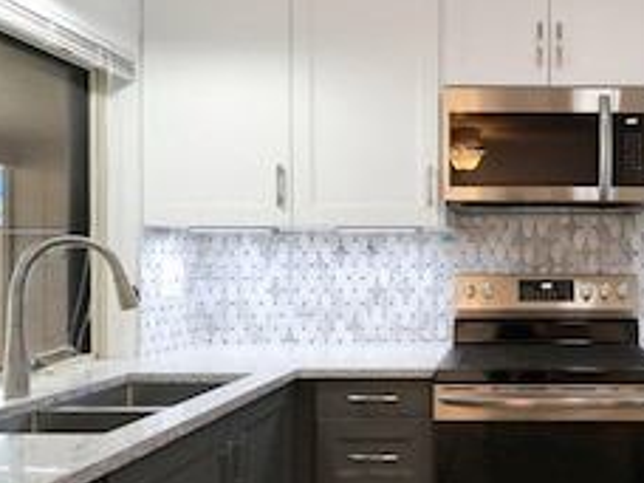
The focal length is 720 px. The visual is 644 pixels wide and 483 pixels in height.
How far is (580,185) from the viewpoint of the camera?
234 centimetres

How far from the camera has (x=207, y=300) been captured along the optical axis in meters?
3.09

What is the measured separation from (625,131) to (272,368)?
142 cm

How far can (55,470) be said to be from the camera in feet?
4.34

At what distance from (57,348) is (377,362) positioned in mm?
1040

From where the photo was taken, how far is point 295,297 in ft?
9.81

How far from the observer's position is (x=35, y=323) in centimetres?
259

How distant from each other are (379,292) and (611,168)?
1.05m

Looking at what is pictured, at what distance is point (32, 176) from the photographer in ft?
8.48

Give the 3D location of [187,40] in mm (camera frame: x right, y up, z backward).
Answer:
(-424, 708, -2784)

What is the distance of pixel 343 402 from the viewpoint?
2321 millimetres

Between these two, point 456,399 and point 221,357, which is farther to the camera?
point 221,357

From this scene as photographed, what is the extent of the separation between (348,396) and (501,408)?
1.60ft

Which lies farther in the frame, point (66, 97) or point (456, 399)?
point (66, 97)

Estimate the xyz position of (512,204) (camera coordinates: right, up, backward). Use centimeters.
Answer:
(68, 13, -244)

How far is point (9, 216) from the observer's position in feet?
8.08

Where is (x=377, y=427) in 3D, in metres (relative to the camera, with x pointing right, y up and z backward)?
(0.19, -0.59, -2.29)

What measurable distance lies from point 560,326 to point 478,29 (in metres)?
1.13

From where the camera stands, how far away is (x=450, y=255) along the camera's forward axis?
110 inches

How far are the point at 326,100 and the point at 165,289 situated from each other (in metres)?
0.95
